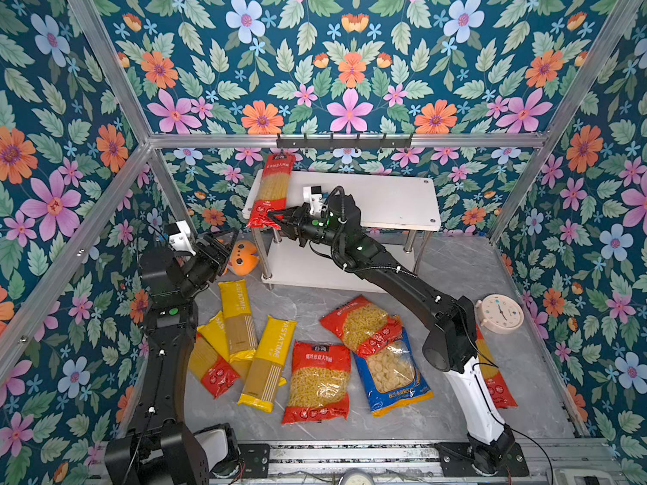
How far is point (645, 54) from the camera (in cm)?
67.4
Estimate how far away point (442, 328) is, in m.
0.541
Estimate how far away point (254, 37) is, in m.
0.753
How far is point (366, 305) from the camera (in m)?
0.964
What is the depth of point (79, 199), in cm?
72.8
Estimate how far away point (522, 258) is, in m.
1.103
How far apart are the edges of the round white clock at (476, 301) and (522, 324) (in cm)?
14.0
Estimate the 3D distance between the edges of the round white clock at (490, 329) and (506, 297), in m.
0.136
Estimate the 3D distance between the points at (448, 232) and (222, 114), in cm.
91.1
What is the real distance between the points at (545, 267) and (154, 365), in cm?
108.8
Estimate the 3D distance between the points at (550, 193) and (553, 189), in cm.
1.9
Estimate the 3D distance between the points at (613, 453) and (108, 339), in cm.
129.6
